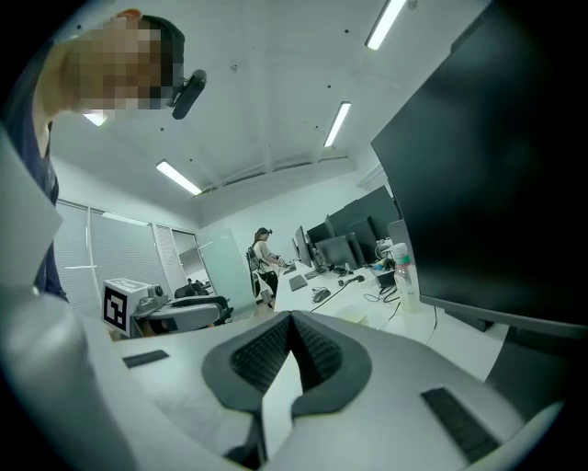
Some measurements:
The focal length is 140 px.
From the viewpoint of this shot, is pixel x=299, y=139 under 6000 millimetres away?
Yes
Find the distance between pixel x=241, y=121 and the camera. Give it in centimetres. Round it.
206 centimetres
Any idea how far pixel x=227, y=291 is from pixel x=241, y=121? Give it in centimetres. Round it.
377 centimetres
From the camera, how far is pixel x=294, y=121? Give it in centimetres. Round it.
245 centimetres
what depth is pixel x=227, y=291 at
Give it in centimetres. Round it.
319 centimetres
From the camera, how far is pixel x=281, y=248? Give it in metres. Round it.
3.52 metres
